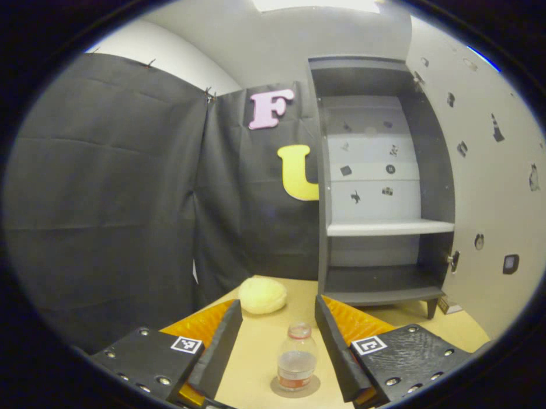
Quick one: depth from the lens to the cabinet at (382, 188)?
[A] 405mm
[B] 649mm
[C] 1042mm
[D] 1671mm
[B]
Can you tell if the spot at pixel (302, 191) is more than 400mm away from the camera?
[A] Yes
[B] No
[A]
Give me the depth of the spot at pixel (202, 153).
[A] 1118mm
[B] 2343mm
[A]
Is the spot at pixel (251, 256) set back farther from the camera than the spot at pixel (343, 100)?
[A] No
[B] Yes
[B]
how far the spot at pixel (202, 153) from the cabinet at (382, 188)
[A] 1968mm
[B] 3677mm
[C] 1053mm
[C]
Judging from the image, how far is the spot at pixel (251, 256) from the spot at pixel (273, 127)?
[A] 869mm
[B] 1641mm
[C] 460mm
[A]
